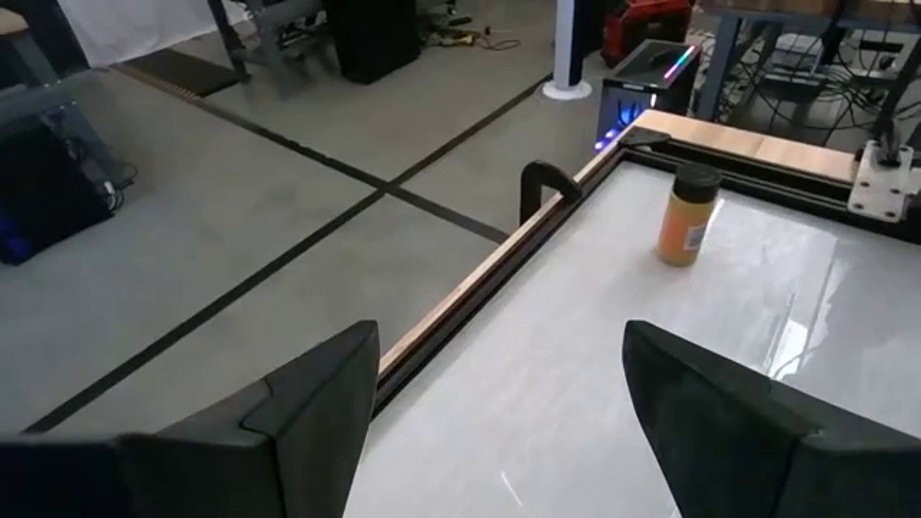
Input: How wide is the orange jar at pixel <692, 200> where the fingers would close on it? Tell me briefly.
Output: Maybe 1.8 inches.
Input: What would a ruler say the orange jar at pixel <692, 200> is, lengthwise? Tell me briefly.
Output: About 4.6 inches.
